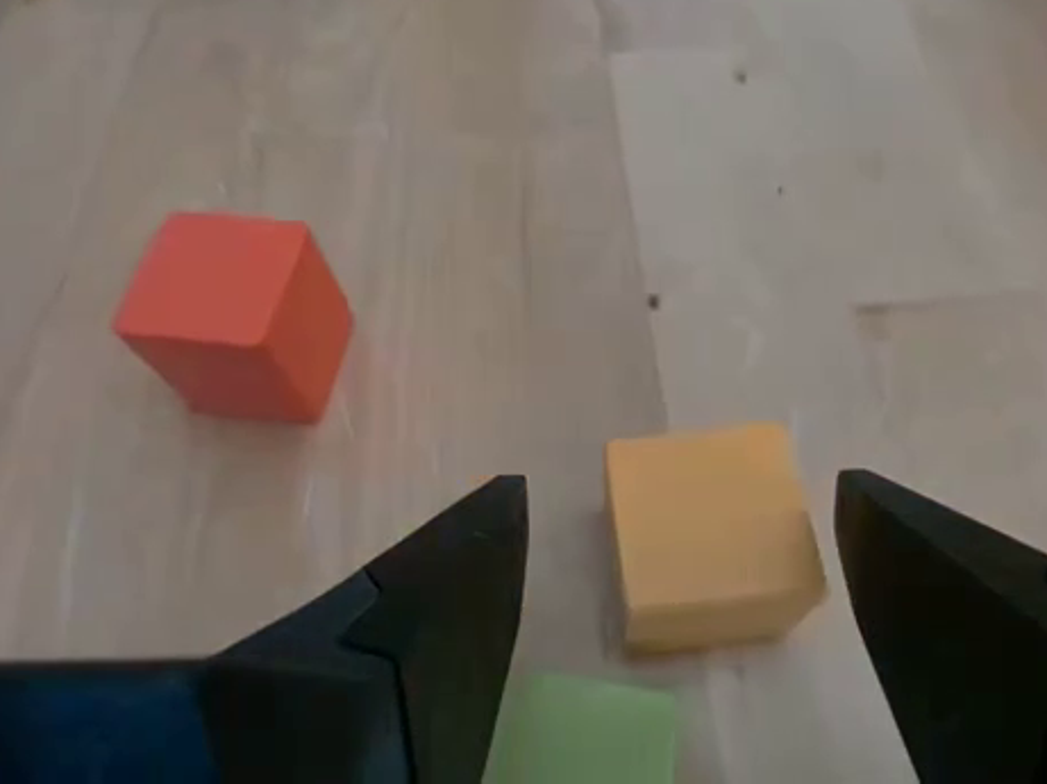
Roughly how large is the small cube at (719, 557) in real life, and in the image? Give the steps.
Physical size: about 3.5 cm
Opposite edges: (705, 432), (729, 642)
Apparent size = sqrt((729 - 705)^2 + (642 - 432)^2) = 211 px
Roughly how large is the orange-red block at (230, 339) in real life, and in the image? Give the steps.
Physical size: about 4.1 cm
Opposite edges: (221, 415), (246, 216)
Apparent size = sqrt((246 - 221)^2 + (415 - 216)^2) = 201 px
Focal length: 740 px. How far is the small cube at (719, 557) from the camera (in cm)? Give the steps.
Depth = focal length * physical size / apparent size = 740 * 3.5 / 211 = 12.3 cm
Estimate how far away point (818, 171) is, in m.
0.193
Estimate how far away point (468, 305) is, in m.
0.171
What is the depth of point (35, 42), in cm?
22.3
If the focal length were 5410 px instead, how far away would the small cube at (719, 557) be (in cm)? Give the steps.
Depth = focal length * physical size / apparent size = 5410 * 3.5 / 211 = 89.7 cm
